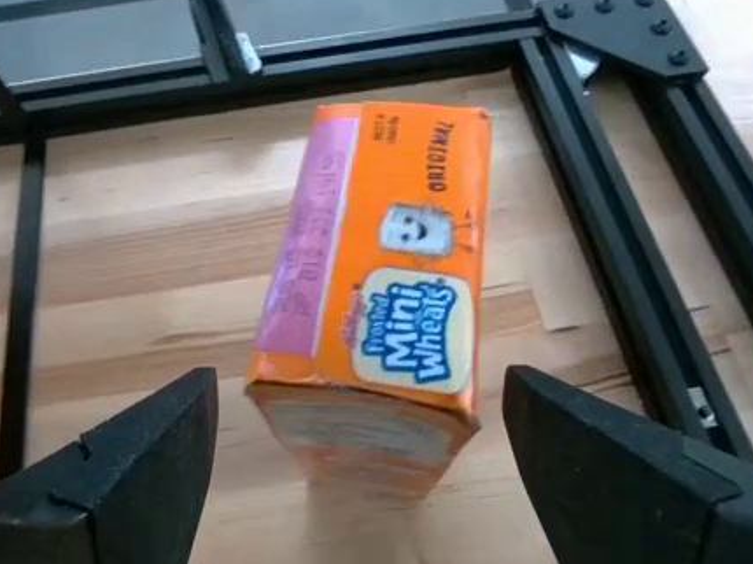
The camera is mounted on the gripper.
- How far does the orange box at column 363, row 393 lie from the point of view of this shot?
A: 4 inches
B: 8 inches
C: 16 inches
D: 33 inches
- A
